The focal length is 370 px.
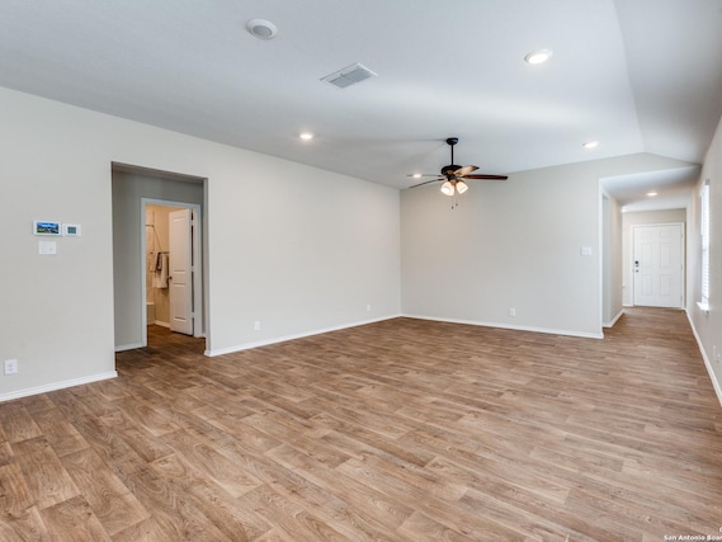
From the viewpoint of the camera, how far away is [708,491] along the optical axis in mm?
1890

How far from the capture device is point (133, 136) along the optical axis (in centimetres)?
411

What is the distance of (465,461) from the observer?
88.2 inches

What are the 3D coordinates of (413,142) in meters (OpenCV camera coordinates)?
(0.67, -1.63, 4.69)

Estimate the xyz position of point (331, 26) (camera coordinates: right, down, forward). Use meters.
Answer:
(-0.18, -1.55, 2.34)

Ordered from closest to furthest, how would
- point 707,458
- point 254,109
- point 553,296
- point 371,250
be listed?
1. point 707,458
2. point 254,109
3. point 553,296
4. point 371,250

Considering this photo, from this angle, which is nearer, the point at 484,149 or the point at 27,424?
the point at 27,424

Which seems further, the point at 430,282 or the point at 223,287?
the point at 430,282

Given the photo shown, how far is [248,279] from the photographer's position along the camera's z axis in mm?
5170

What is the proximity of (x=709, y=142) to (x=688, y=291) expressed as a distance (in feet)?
17.4

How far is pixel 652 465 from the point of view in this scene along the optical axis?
2145mm

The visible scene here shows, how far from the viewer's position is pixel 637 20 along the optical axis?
210 centimetres

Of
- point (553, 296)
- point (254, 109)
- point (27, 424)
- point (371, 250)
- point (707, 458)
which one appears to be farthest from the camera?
point (371, 250)

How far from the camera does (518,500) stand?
6.12ft

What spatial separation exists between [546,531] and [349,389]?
82.9 inches

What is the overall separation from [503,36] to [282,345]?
4.41 meters

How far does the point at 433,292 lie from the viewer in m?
7.37

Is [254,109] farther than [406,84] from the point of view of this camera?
Yes

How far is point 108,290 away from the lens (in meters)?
3.98

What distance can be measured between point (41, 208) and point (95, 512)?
2995 millimetres

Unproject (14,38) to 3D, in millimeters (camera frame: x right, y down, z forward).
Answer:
(-2372, -1591, 2566)

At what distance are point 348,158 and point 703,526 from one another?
5081mm

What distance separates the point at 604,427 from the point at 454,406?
107 cm
